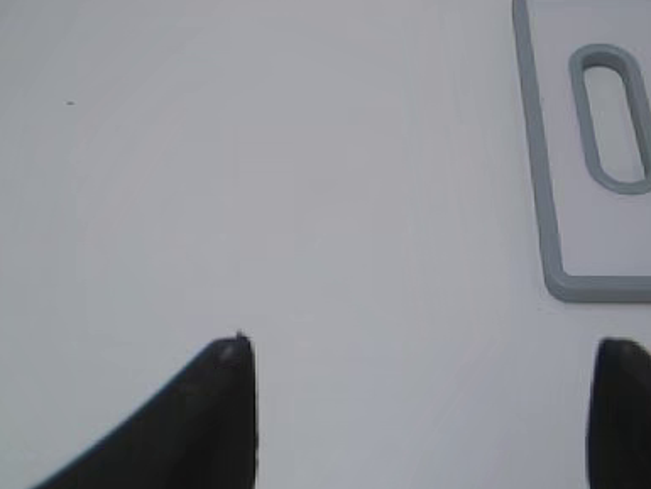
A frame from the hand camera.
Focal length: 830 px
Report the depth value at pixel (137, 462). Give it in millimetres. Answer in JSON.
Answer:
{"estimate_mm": 94}
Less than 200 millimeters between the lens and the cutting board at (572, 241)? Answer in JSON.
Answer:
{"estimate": false}
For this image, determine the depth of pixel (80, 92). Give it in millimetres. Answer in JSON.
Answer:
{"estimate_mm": 488}
